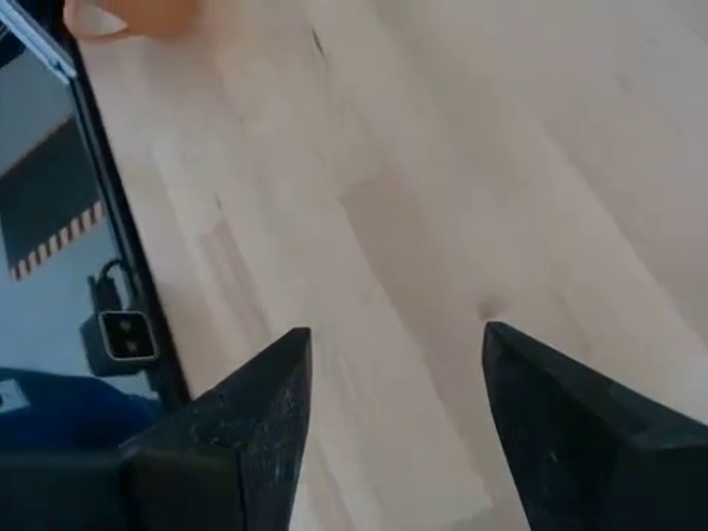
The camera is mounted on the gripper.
1. Which has the larger distance to the camera, the surface at column 484, row 195 or the surface at column 39, row 155?
surface at column 39, row 155
2. Which has the larger distance to the camera, the surface at column 571, row 422 or the surface at column 645, row 155?
surface at column 645, row 155
3. Which has the larger distance to the camera, the surface at column 699, row 272 or the surface at column 440, row 255?
surface at column 440, row 255
4. What's the distance from my viewpoint to the surface at column 539, row 273 (mm)?
285
5. Could you tell me how far apart the surface at column 699, row 272 and the surface at column 39, row 155 really are (mm)?
592
